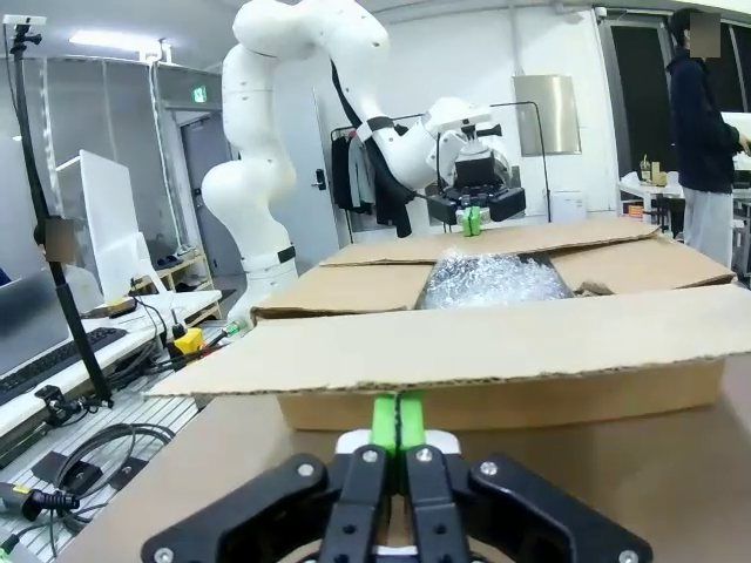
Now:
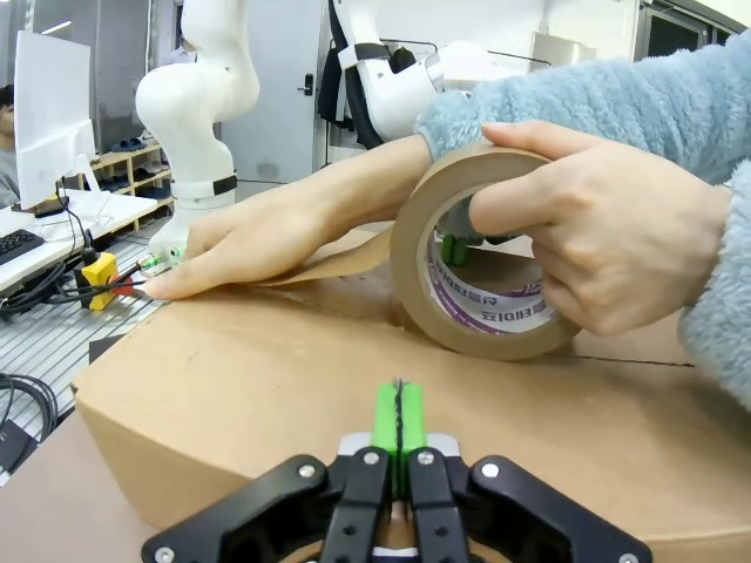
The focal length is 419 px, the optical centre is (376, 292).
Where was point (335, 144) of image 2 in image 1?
[357, 230]
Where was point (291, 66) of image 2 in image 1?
[301, 165]
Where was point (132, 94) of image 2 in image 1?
[158, 216]
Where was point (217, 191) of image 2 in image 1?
[282, 260]
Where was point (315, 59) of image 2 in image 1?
[321, 155]
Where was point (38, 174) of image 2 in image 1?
[114, 273]
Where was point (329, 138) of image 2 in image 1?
[350, 225]
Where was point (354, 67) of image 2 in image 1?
[371, 138]
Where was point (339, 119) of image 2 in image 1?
[356, 205]
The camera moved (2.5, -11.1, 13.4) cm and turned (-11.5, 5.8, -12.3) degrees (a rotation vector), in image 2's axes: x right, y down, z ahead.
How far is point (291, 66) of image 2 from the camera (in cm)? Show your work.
Match in image 1: (301, 165)
Lens distortion: too large to triangulate
Depth ≈ 338.8 cm
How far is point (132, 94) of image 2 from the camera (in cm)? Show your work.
Match in image 1: (158, 216)
Lens distortion: too large to triangulate
Depth ≈ 271.8 cm
